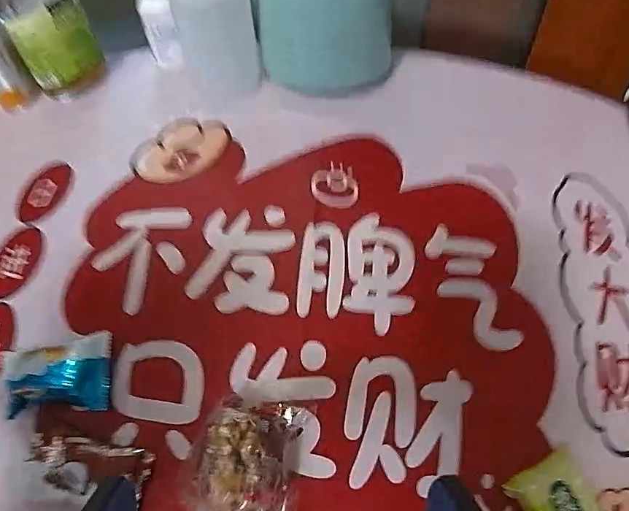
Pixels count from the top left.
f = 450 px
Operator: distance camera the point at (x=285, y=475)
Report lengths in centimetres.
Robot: 19.5 cm
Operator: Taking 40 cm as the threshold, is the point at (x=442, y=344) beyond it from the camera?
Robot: no
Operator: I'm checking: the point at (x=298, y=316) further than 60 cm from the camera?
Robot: no
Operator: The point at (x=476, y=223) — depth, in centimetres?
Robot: 29.1 cm
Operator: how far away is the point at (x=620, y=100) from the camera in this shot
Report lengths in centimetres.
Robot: 39.0 cm
